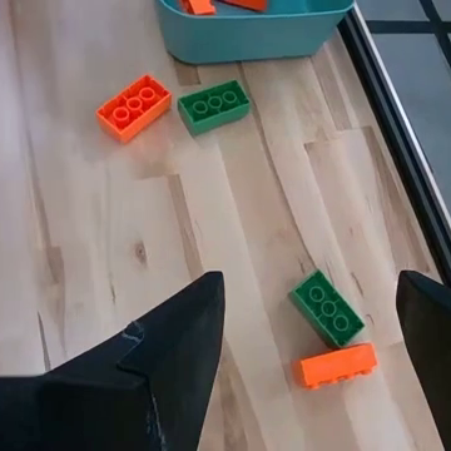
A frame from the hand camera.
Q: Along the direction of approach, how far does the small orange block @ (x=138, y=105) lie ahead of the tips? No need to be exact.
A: 30 cm
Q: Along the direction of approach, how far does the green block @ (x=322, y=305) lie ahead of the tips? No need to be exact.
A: 21 cm
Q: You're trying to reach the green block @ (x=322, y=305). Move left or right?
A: right
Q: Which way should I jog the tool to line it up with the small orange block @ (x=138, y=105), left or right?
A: left
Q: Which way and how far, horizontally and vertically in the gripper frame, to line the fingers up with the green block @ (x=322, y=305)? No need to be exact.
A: right by 2 cm and down by 13 cm
